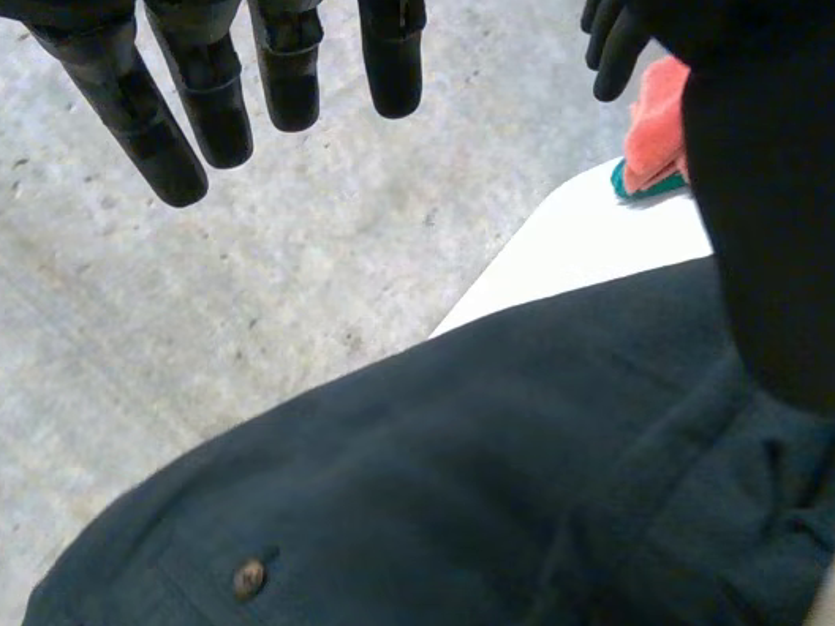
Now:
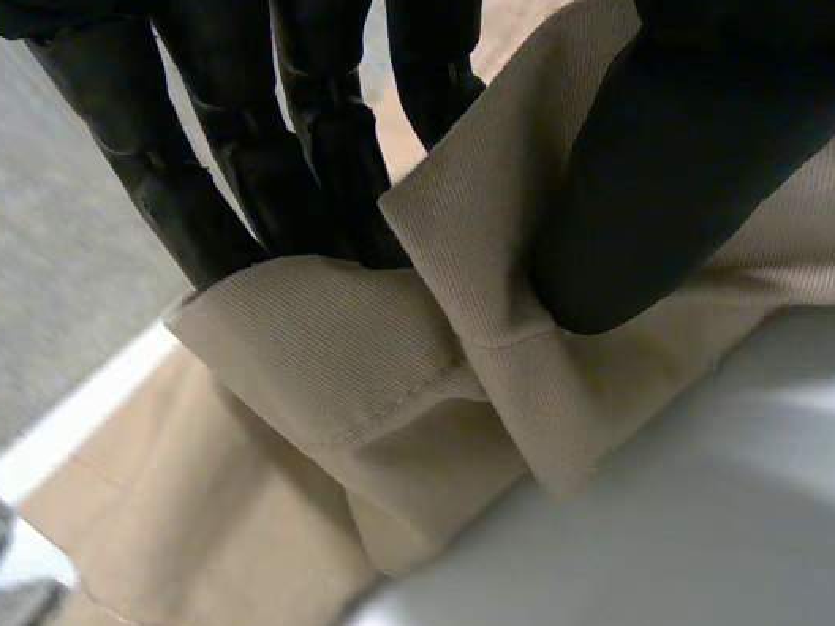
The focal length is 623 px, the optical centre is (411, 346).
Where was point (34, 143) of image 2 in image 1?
[115, 445]
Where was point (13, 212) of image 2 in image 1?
[98, 509]
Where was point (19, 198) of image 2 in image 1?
[103, 495]
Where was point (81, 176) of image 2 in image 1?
[154, 466]
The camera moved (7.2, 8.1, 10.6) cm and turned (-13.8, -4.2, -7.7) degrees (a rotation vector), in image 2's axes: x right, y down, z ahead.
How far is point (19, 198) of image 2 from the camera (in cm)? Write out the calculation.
Same point in image 1: (103, 495)
Lens distortion: small
Corrected for the turn = (103, 495) rotated by (13.8, 4.2, 7.7) degrees = (157, 303)
Parallax in x = 157 - 19 = 138 px
Pixels from centre = 157 - 411 = -254 px
Depth = (focal length * move right - pixels from centre * move ahead) / parallax = (623 * 7.2 - (-254) * 10.6) / 138 = (4485.6 - (-2692.4)) / 138 = 7178 / 138 = 52.0 cm
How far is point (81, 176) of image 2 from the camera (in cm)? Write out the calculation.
Same point in image 1: (154, 466)
Lens distortion: small
Corrected for the turn = (154, 466) rotated by (13.8, 4.2, 7.7) degrees = (205, 283)
Parallax in x = 205 - 81 = 124 px
Pixels from centre = 205 - 411 = -206 px
Depth = (focal length * move right - pixels from centre * move ahead) / parallax = (623 * 7.2 - (-206) * 10.6) / 124 = (4485.6 - (-2183.6)) / 124 = 6669.2 / 124 = 53.8 cm
